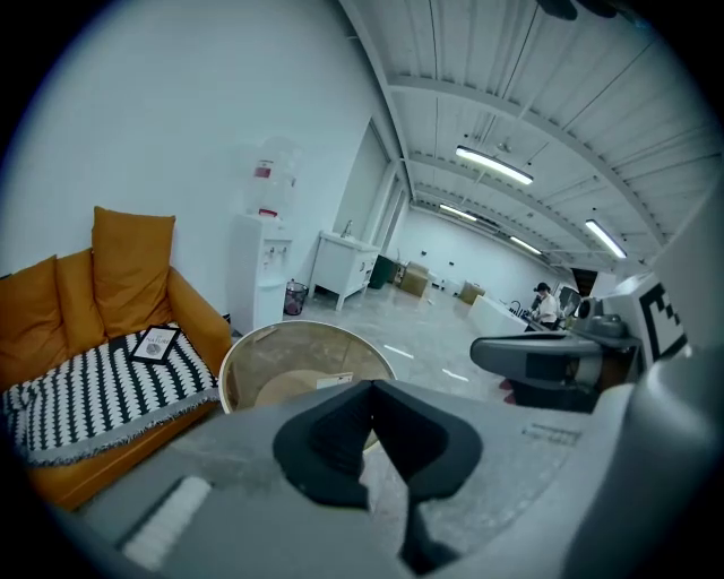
(1) Tell me the distance between the camera and the surface at [264, 216].
Solution: 0.84 m
(2) Tell me the distance between the camera and the surface at [437, 291].
Solution: 4.80 m
(3) Tell me the distance between the camera and the surface at [377, 295].
Solution: 2.76 m
